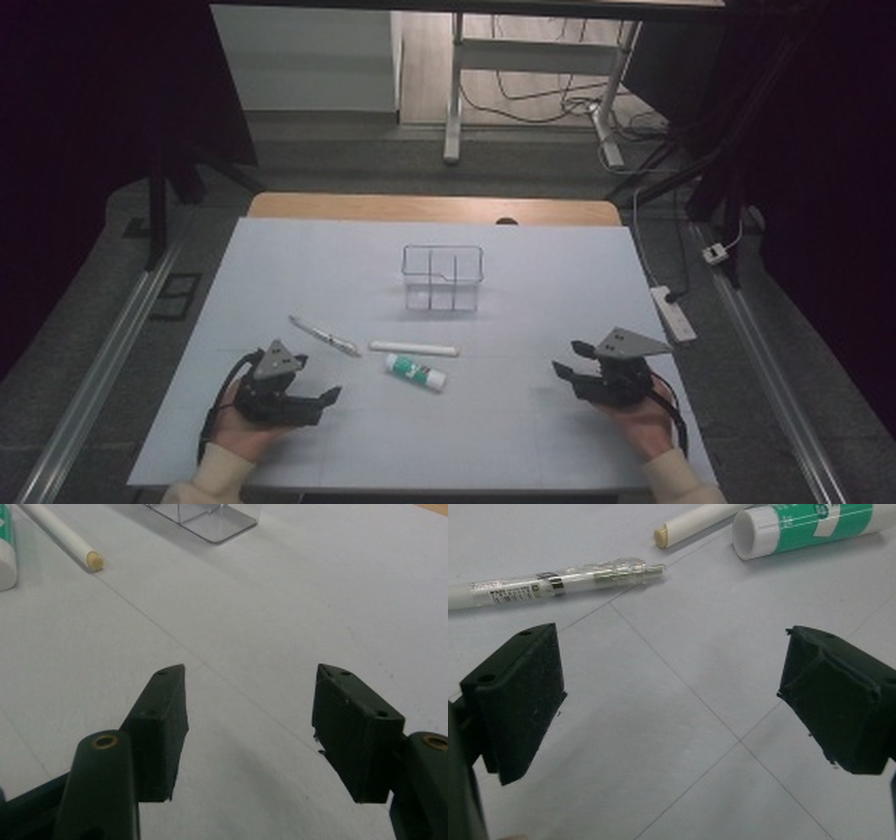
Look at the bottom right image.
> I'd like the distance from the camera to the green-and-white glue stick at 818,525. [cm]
16.5
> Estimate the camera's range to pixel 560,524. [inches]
7.0
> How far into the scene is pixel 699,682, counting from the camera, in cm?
13.9
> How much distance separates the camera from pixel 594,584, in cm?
15.1
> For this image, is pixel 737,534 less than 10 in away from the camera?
Yes.
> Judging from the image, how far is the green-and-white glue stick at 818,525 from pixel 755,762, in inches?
5.1
